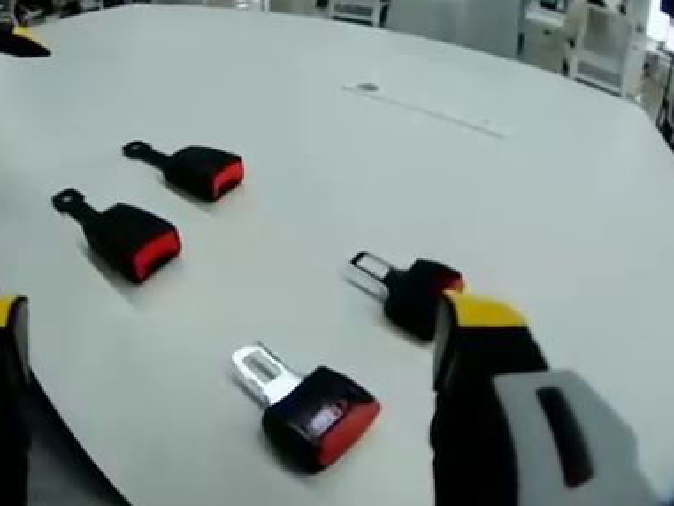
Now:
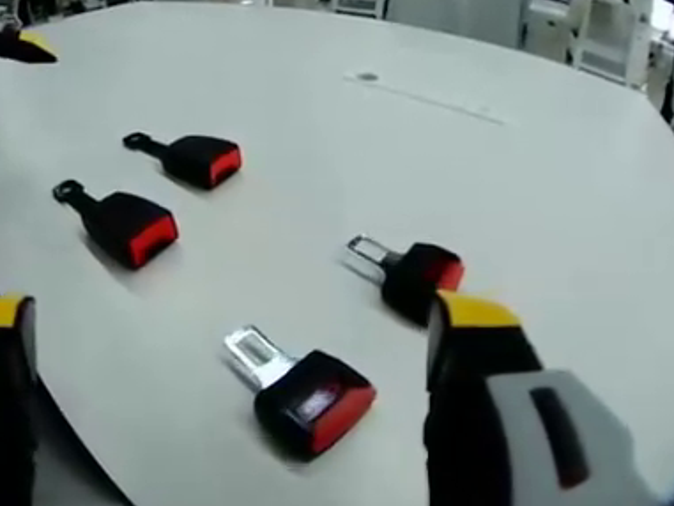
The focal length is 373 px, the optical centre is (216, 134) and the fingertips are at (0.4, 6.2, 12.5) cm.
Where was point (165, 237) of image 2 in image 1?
[168, 251]
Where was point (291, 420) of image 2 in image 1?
[298, 434]
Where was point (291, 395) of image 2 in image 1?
[298, 410]
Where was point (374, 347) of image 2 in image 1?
[378, 363]
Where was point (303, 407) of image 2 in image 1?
[311, 422]
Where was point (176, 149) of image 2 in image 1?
[177, 160]
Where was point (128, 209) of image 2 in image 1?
[130, 221]
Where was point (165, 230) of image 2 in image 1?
[168, 244]
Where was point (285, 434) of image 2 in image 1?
[292, 449]
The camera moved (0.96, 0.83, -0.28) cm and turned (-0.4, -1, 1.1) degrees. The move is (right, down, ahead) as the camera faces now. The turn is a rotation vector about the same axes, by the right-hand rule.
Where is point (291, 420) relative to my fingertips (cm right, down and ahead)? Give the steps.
In image 1: (298, 434)
Lens distortion: too large to triangulate
Depth ~ 13.3 cm
Right of the camera ~ 3.5 cm
Down from the camera ~ 13.2 cm
Offset = (right, down, depth) - fingertips = (3.5, 13.2, 13.3) - (0.4, 6.2, 12.5) = (3.1, 7.0, 0.8) cm
Between the fingers? no
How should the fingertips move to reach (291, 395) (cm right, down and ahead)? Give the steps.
In image 1: (298, 410)
Lens distortion: too large to triangulate
Depth ~ 14.4 cm
Right of the camera ~ 3.6 cm
Down from the camera ~ 12.5 cm
Offset = (right, down, depth) - fingertips = (3.6, 12.5, 14.4) - (0.4, 6.2, 12.5) = (3.2, 6.3, 1.9) cm
Between the fingers? no
